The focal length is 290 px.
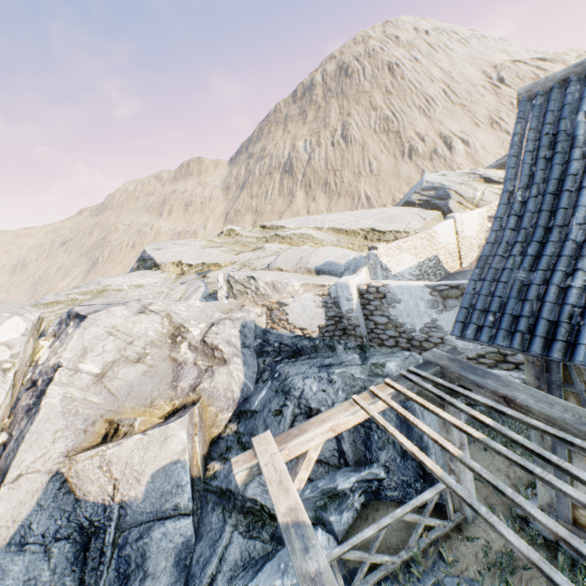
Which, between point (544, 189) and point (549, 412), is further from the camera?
point (544, 189)

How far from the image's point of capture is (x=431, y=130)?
5288 centimetres

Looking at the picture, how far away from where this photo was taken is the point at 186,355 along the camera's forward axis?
832 cm

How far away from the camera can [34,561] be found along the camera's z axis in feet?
16.3

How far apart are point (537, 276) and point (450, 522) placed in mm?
4269

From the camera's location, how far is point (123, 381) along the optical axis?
24.1ft

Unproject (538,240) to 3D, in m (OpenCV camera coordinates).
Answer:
(3.07, -0.66, 3.66)

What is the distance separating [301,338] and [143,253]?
15419mm

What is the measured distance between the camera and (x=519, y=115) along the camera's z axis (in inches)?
173

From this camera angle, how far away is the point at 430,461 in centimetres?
275

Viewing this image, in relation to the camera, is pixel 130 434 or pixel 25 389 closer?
pixel 130 434

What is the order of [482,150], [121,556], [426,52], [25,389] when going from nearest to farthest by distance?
[121,556] → [25,389] → [482,150] → [426,52]

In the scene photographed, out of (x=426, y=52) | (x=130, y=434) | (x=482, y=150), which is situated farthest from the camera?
(x=426, y=52)

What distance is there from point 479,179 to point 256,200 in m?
50.3

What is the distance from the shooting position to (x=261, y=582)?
4.61 metres

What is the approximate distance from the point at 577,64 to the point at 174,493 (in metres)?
9.45

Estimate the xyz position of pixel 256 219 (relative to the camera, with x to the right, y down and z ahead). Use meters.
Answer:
(-7.70, -15.68, 62.34)

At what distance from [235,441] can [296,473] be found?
3.40 meters

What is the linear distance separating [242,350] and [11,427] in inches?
213

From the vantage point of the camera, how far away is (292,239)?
19.6 meters

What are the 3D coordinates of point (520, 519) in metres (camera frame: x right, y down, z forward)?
(3.59, 3.58, 4.63)

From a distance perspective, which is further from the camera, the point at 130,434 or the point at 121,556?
the point at 130,434

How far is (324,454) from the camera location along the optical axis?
616 cm
